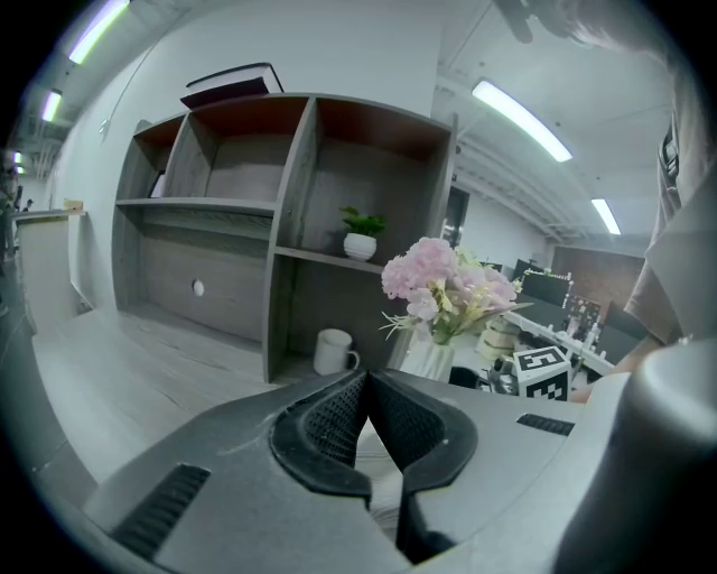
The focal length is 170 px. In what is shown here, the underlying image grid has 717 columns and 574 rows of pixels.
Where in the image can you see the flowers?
[445, 290]

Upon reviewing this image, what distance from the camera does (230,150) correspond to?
1.006ft

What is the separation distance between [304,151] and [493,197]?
376.1 centimetres

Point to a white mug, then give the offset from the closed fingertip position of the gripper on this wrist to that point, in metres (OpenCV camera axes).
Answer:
[333,352], offset (-0.070, 0.095, 0.249)

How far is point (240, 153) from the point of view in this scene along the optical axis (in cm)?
31.1

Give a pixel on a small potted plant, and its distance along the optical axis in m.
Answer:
(362, 235), 0.293 m

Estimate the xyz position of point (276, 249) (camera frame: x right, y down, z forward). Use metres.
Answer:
(-0.137, -0.059, 0.252)

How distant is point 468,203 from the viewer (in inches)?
108.50

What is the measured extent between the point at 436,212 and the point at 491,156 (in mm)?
2734

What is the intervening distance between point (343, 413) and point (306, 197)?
0.378m

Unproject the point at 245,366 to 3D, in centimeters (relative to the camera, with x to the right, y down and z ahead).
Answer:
(-27.1, 18.8, 33.1)

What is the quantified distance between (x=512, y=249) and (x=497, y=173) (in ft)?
5.799

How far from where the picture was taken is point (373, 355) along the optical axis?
0.442m

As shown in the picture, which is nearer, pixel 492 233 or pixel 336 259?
pixel 336 259

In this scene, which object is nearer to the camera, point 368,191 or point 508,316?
point 368,191

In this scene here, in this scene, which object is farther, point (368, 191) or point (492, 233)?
point (492, 233)

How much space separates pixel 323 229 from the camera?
0.374m

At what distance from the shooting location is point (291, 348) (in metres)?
0.433

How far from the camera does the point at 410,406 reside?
0.064m

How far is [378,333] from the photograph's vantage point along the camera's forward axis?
431 mm
